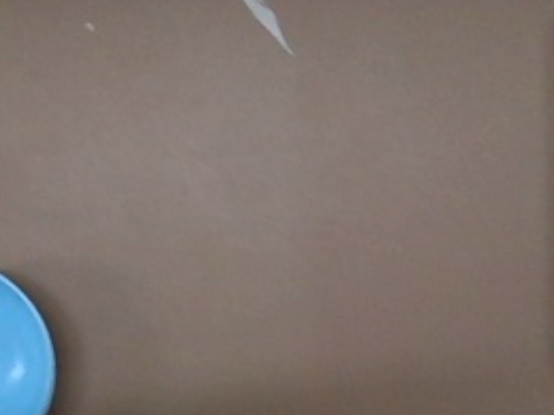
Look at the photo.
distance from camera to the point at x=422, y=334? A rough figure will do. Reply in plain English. The depth is 56 centimeters.
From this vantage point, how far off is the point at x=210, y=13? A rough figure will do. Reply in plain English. The point at x=210, y=13 sits about 56 centimeters away.
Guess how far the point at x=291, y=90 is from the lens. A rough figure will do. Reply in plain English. The camera is 56 centimeters from the point at x=291, y=90.
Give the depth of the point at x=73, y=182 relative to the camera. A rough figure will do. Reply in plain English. It's roughly 55 centimeters from the lens.
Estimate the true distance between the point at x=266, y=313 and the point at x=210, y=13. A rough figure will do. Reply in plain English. Best guess: 20 centimeters.
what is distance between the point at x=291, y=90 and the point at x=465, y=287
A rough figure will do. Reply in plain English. The distance is about 17 centimeters.
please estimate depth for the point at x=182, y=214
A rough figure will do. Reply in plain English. Maybe 55 centimeters.
